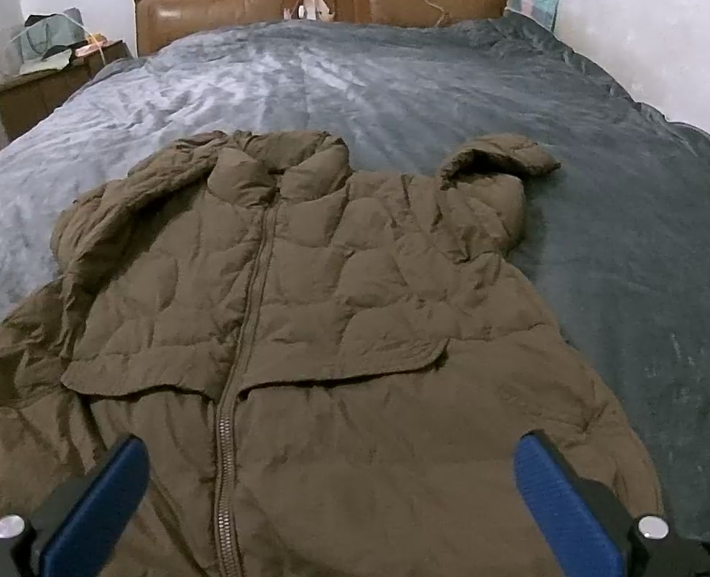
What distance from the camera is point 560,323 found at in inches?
15.51

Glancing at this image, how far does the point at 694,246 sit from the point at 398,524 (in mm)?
578

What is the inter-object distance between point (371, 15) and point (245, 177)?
5.116 feet

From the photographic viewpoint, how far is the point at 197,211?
53.1 cm

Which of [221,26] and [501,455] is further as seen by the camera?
[221,26]

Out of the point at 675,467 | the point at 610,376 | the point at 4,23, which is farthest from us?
the point at 4,23

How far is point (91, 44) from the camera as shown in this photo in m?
1.575

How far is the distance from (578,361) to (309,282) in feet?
0.821

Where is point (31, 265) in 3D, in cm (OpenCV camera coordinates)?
(-43.5, -3.6, 48.4)

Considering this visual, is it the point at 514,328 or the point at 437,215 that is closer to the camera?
the point at 514,328

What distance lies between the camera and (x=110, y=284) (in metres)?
0.422

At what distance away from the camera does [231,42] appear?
140.3cm

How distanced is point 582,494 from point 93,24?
247.9 cm

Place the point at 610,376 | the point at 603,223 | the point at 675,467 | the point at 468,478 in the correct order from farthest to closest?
the point at 603,223
the point at 610,376
the point at 675,467
the point at 468,478

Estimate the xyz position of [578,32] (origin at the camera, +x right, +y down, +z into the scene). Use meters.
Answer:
(0.810, -0.921, 1.251)

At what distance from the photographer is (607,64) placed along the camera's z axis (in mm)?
1142

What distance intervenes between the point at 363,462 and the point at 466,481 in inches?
2.34

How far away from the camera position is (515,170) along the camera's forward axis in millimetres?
563

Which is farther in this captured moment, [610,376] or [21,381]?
[610,376]

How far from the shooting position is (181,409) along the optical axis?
28.0cm

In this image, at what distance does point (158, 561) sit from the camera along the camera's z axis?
200 millimetres

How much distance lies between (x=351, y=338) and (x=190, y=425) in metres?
0.139

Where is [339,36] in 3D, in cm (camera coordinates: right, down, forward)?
(-4.5, -92.8, 144.3)
